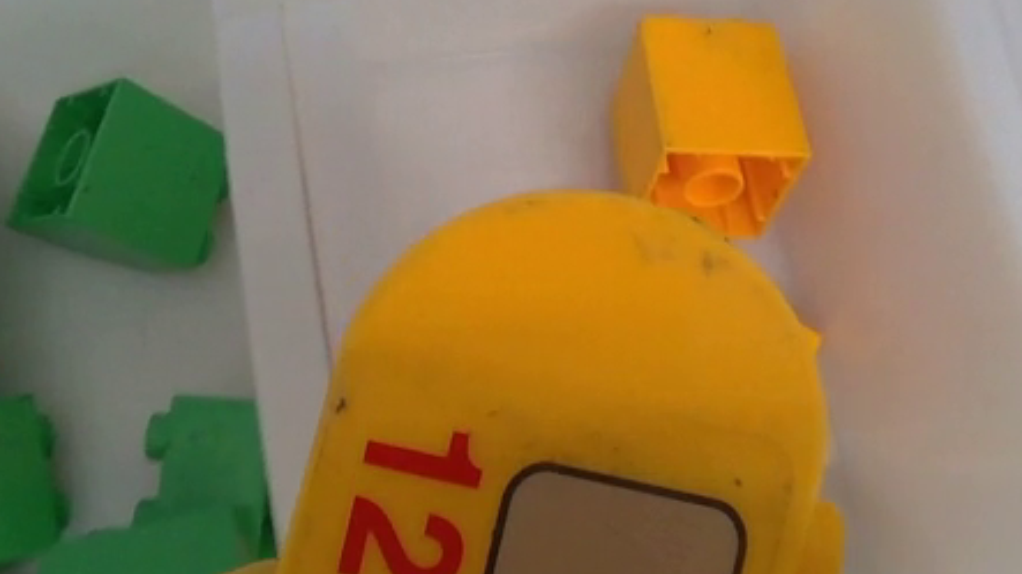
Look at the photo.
- Can the hand, opened 3 inches, get around the green brick at (125, 178)? True or false?
= true
- Give me the range from the camera to the green brick at (125, 178). Report lengths in inches. No need to be exact.
= 7
